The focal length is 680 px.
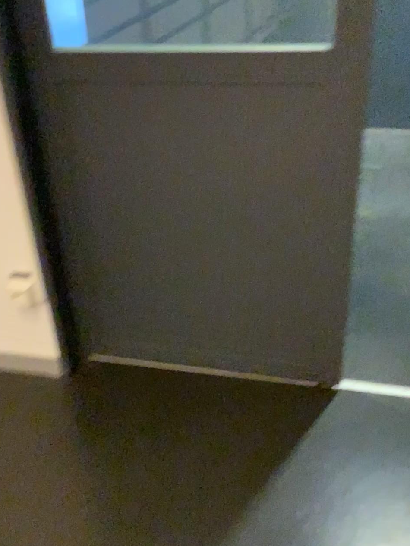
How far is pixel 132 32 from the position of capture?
178cm

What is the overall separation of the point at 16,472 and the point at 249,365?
0.80 metres

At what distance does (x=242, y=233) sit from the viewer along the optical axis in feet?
6.57

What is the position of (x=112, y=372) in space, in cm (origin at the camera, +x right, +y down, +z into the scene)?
(-31, 34, 229)

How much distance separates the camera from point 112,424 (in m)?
2.08

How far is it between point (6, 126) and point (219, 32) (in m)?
0.63

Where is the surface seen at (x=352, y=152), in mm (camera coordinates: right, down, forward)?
(381, -311, 1791)

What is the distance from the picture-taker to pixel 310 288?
80.4 inches

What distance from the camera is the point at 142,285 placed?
7.21 feet

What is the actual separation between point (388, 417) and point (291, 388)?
31 centimetres

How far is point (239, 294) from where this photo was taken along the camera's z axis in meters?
2.12

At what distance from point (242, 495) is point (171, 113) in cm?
105

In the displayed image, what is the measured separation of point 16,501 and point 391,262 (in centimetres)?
173

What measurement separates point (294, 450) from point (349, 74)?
1033 mm

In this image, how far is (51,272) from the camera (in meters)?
2.13

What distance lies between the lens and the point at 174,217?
2031 mm

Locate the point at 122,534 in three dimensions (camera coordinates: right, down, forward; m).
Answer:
(-0.21, 0.67, 1.74)

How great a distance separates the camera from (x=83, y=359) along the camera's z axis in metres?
2.34
